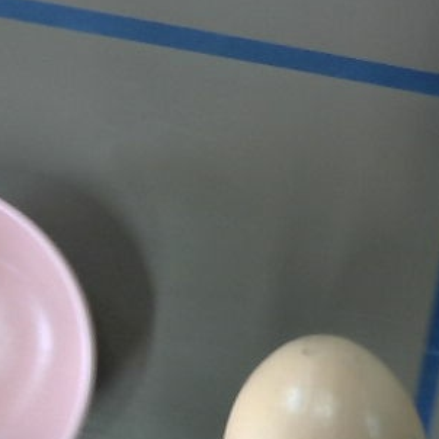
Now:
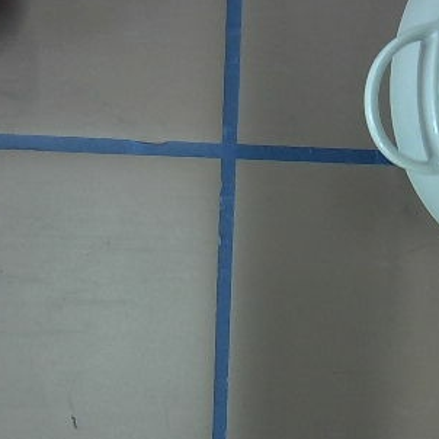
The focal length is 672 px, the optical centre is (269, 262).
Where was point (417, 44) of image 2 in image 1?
out of view
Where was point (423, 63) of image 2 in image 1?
out of view
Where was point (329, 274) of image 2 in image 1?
out of view
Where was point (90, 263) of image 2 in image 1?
out of view
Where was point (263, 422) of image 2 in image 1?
out of view
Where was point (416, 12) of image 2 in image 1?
out of view
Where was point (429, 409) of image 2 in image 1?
out of view
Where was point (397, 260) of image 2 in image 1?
out of view
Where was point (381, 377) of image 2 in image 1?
out of view
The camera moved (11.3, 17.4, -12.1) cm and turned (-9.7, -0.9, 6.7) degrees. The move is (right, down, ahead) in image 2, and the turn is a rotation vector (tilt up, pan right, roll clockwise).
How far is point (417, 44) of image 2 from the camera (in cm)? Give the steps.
In image 1: out of view, so can't triangulate
Estimated depth ~ 33.6 cm
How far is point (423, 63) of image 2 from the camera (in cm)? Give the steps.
In image 1: out of view, so can't triangulate
Estimated depth ~ 33.1 cm
